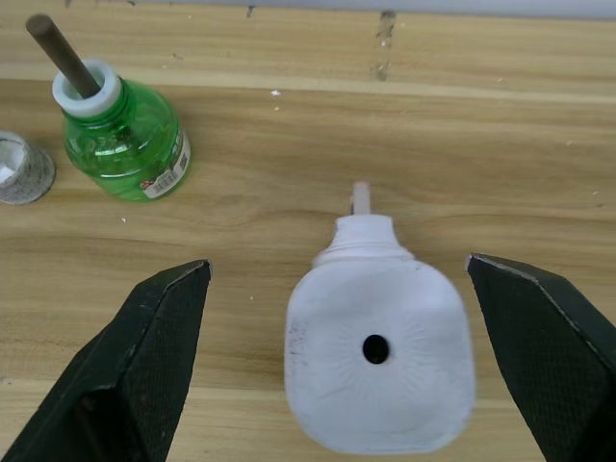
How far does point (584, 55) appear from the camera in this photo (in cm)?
19.8

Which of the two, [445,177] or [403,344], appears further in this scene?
[445,177]

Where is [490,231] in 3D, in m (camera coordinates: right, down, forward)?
(0.080, 0.002, 0.163)

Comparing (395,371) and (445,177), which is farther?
(445,177)

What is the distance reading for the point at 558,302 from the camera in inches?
2.68

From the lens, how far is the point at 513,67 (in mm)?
195

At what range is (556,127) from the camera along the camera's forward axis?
0.183m

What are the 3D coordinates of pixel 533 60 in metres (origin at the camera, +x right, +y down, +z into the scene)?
(0.121, -0.089, 0.197)

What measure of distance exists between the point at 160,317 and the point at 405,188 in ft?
0.423

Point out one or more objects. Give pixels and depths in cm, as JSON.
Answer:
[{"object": "white mosquito repellent heater", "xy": [377, 371], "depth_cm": 9.9}]

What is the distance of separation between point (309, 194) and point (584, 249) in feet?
0.401

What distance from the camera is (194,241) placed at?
16.0 cm

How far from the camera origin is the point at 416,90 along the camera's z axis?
0.190 meters

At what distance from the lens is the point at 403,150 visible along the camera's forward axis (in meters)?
0.177

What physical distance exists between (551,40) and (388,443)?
220mm

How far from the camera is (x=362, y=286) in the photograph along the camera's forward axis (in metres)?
0.106

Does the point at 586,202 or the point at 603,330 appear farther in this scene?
the point at 586,202

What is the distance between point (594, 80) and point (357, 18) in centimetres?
12.9
